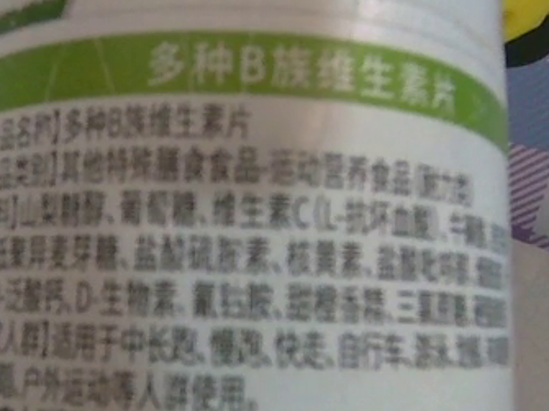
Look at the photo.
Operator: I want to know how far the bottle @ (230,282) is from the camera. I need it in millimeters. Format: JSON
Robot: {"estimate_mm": 41}
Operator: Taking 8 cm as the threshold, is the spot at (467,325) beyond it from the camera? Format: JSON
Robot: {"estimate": false}
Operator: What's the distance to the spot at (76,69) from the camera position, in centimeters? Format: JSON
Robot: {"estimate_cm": 4.5}
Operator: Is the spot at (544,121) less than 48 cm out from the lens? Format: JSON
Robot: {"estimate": false}
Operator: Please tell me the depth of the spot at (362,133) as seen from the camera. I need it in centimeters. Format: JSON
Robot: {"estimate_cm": 4.6}
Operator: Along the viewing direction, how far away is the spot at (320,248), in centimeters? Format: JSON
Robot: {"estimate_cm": 4.3}
